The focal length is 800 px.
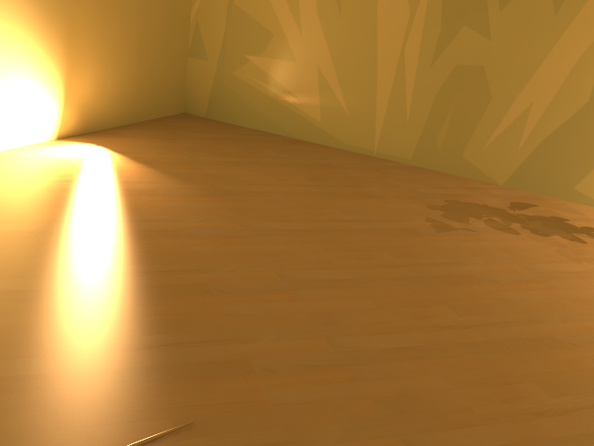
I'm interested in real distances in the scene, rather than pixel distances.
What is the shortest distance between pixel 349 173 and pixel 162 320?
1573 mm

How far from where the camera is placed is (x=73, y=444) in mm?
1375

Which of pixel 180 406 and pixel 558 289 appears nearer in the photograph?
pixel 180 406

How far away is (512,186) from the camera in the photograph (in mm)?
3342

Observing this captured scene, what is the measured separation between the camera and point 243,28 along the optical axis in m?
3.72

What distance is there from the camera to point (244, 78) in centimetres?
378

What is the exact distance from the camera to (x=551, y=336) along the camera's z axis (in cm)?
198

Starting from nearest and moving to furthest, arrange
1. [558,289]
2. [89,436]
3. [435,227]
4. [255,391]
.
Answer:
[89,436]
[255,391]
[558,289]
[435,227]

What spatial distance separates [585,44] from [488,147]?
57 cm

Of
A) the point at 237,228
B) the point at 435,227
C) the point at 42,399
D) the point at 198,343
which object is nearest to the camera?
the point at 42,399

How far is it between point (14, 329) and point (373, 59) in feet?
7.19

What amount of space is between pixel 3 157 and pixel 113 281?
1126 millimetres

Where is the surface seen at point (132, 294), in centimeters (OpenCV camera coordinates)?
(-39, 17, 195)

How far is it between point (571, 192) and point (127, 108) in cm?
195

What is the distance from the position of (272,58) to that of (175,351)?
2235mm

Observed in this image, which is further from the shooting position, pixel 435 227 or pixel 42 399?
pixel 435 227

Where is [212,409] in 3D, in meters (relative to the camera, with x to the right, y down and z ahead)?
(-0.16, 0.35, 1.52)

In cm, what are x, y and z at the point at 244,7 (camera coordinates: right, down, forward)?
(-24, -100, 369)

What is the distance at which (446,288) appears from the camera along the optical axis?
2.21 m

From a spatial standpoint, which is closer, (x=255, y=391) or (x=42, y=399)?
(x=42, y=399)

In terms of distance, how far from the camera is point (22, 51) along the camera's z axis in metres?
2.93

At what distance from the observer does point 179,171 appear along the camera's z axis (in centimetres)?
299

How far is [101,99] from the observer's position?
340 cm
